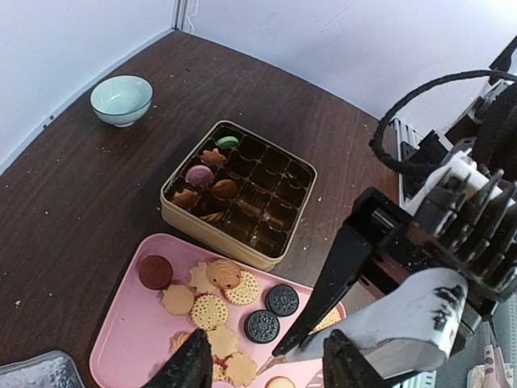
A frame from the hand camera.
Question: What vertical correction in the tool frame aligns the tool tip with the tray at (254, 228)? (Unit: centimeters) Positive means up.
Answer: -9.3

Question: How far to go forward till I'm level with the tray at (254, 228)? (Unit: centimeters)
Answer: 25.1

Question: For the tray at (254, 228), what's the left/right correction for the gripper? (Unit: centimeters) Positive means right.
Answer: -2.0

